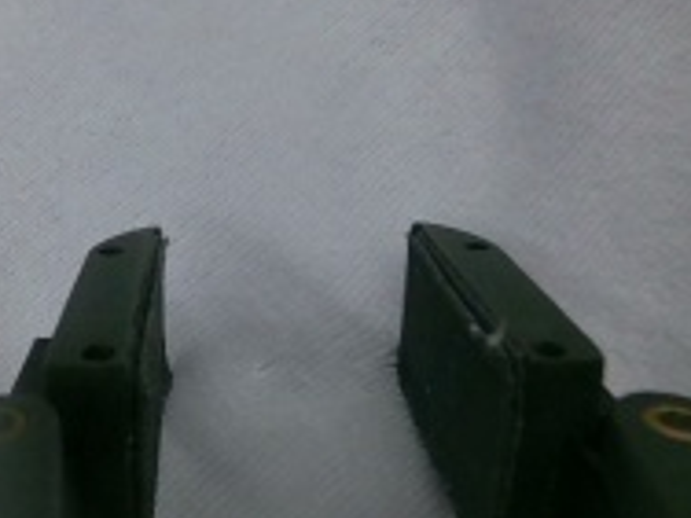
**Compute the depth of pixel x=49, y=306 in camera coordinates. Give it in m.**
The camera is 0.133 m from pixel x=49, y=306.

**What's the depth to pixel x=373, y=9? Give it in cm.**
It's about 16.1 cm away.

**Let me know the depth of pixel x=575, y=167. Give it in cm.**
14.7 cm from the camera.

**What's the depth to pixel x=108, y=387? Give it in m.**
Roughly 0.073 m from the viewpoint.

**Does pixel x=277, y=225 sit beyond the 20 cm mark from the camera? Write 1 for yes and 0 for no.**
0

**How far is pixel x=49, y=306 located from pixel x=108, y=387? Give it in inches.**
I'd say 2.6 in.

